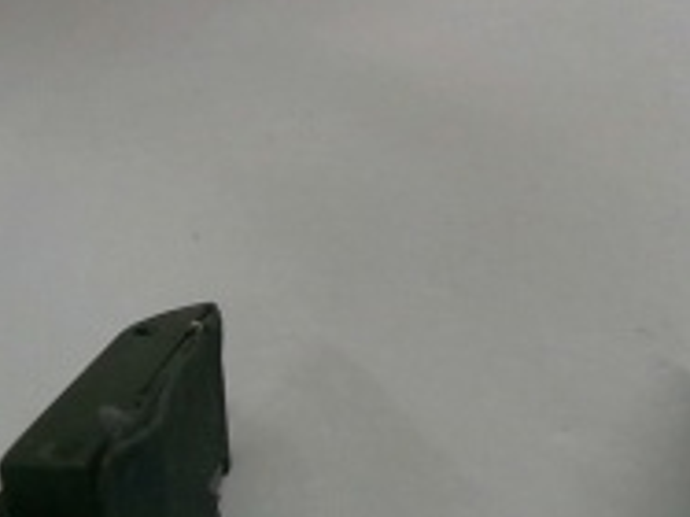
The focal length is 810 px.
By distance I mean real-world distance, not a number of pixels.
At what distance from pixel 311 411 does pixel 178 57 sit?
7.7cm

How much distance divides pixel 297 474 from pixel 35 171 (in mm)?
72

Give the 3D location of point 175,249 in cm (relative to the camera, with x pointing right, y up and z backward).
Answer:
(-2.7, 0.1, -13.5)

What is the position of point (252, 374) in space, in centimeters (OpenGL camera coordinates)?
(-1.4, -1.8, -12.2)

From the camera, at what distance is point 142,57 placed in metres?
0.159

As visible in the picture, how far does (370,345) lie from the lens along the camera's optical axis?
0.124 meters

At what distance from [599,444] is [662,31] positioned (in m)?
0.089

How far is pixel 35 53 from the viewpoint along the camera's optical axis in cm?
16.0

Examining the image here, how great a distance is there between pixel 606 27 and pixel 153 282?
100mm

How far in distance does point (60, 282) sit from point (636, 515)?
0.095m

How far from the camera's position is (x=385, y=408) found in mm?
118

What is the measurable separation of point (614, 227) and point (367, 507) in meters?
0.063

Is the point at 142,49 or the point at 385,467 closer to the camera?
the point at 385,467

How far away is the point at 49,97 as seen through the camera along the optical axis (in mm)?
154

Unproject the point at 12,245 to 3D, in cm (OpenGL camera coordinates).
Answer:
(-5.4, 0.2, -13.7)

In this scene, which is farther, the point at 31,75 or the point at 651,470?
the point at 31,75

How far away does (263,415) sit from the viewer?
0.117m

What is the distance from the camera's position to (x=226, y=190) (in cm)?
14.1

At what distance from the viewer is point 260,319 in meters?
0.127

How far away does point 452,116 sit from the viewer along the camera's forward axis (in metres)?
0.148

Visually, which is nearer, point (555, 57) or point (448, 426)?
point (448, 426)
